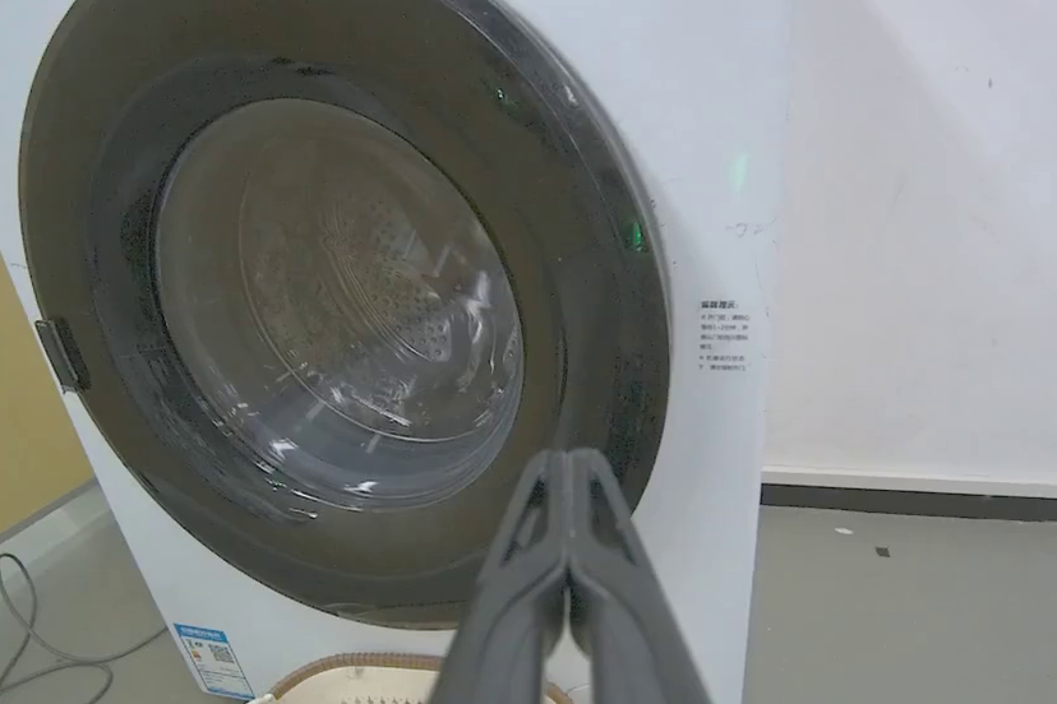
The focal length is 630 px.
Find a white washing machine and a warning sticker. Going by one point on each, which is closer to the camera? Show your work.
White washing machine: pixel (381, 204), depth ~ 44.4 cm
Warning sticker: pixel (727, 322), depth ~ 38.7 cm
Compare the depths: 38.7 < 44.4
Answer: warning sticker
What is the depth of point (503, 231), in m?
0.373
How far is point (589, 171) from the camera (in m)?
0.331
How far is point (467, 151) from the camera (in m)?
0.355
